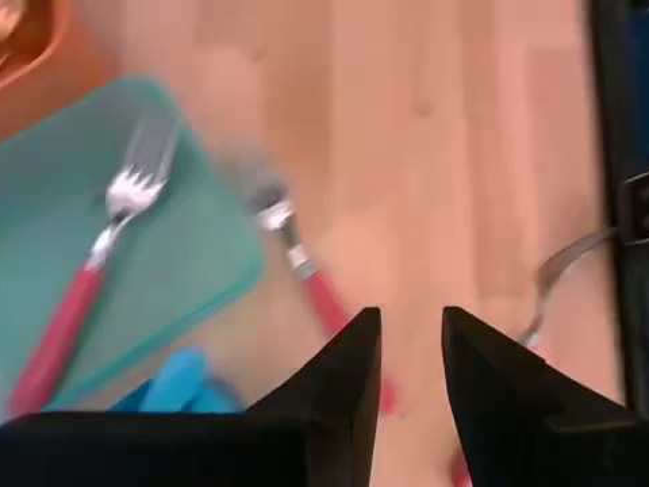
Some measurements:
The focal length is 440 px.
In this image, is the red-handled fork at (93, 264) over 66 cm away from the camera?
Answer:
No.
